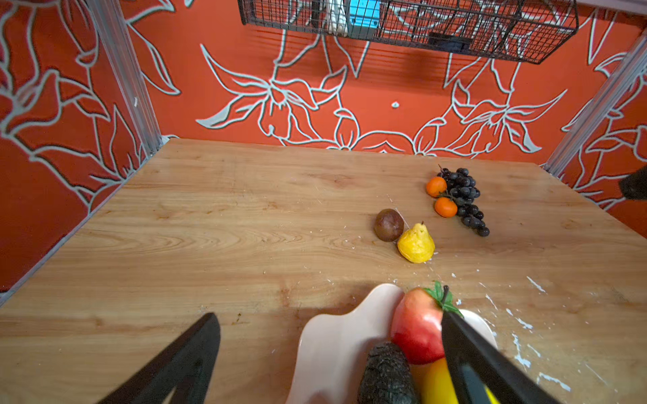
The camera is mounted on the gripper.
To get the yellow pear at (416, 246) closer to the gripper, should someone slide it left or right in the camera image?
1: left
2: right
1
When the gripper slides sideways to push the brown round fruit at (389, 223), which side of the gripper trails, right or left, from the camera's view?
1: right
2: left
2
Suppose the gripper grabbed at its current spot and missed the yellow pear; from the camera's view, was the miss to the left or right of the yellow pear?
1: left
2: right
1
